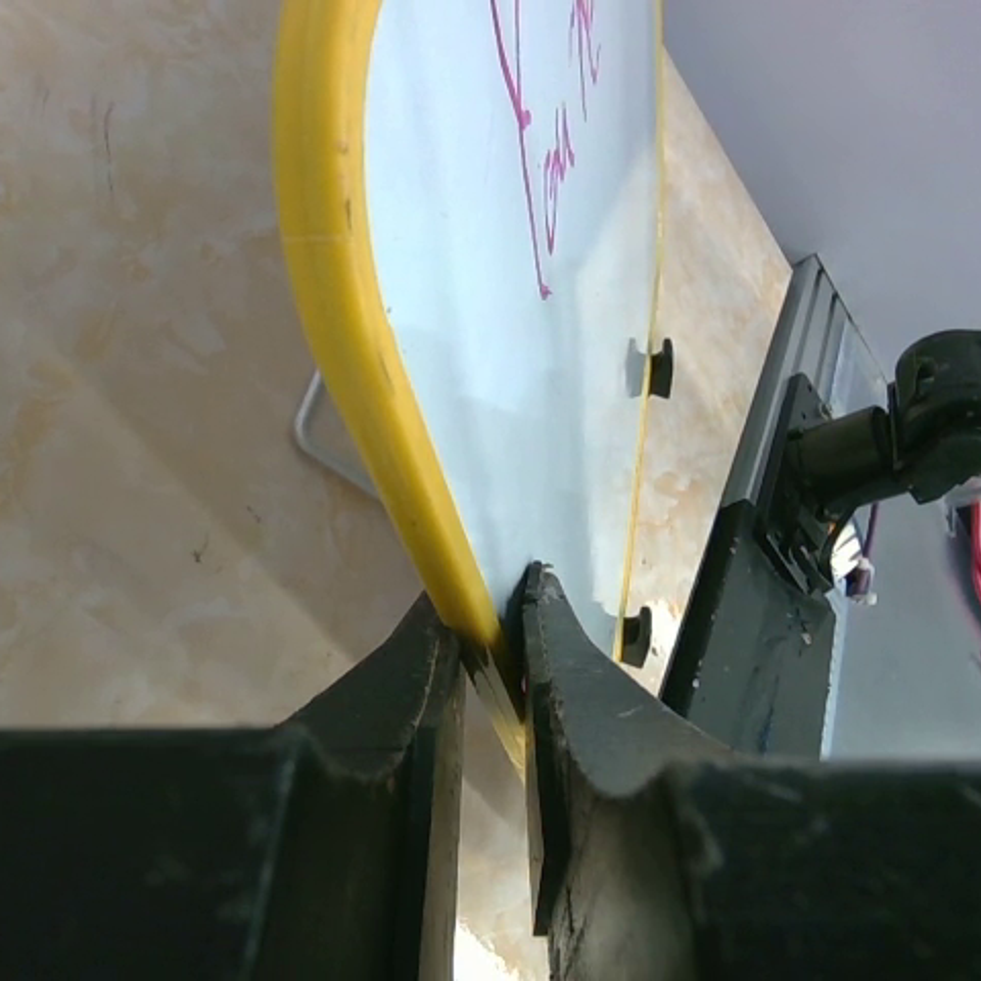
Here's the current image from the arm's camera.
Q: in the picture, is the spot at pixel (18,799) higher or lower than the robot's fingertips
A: The spot at pixel (18,799) is lower in the picture.
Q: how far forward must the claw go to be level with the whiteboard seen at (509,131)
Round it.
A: Roughly 3 cm ahead of the tips.
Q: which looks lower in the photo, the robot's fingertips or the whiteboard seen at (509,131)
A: The robot's fingertips are lower in the photo.
